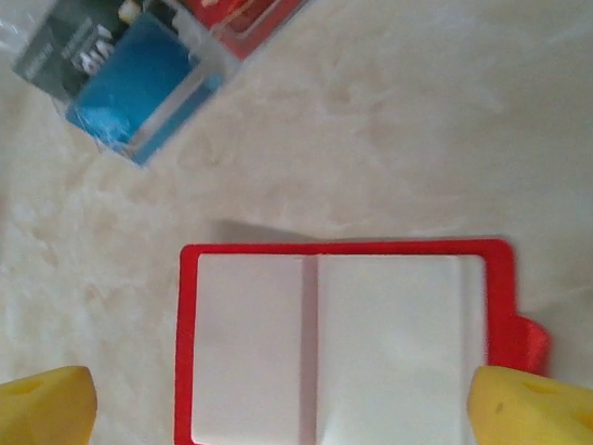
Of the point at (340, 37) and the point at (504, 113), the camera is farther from the point at (340, 37).
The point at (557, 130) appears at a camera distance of 16.4 cm.
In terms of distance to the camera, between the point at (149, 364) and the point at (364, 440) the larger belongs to the point at (149, 364).
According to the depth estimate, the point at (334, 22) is 22.0 cm from the camera.
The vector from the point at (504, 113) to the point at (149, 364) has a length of 24.0 cm.
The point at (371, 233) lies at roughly 19.8 cm from the camera.
